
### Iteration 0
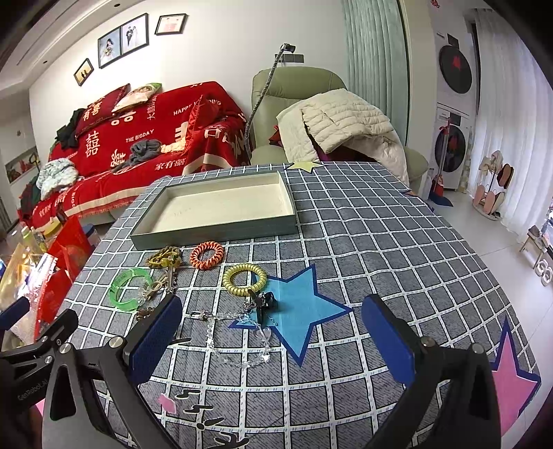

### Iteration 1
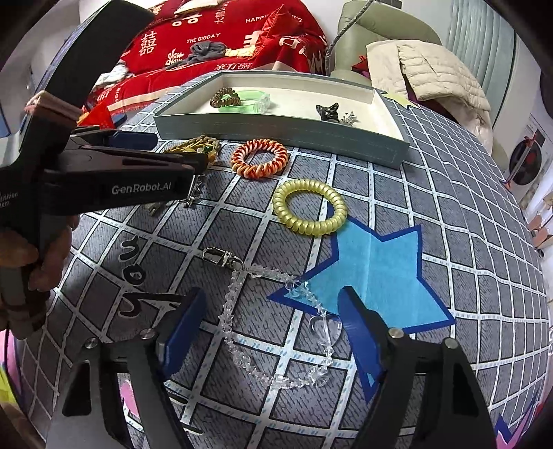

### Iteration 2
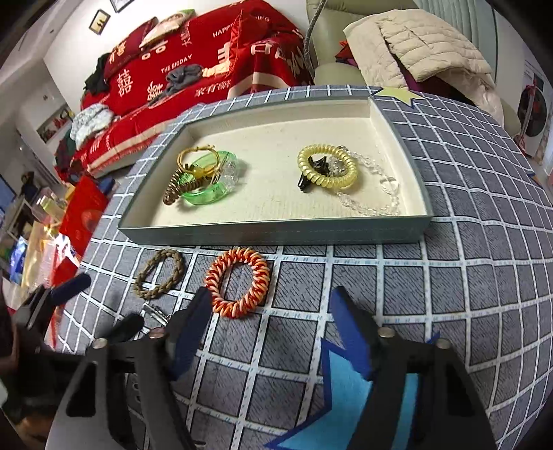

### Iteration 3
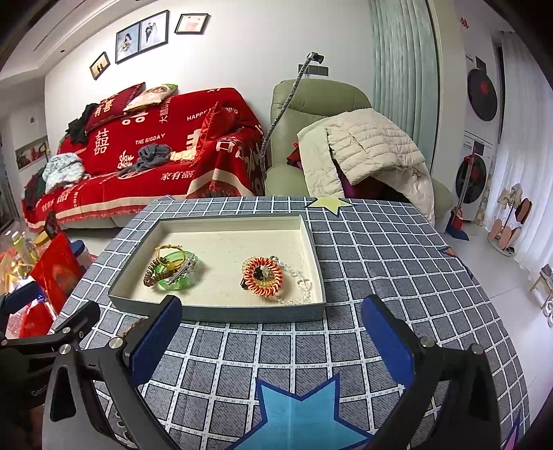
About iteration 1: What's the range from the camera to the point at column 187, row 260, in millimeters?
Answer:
around 136 millimeters
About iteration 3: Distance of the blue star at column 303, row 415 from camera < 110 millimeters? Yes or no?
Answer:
no
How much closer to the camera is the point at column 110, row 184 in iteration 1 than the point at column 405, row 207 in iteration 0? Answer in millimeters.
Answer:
321 millimeters
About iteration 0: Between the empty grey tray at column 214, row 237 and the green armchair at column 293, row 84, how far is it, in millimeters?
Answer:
around 1384 millimeters
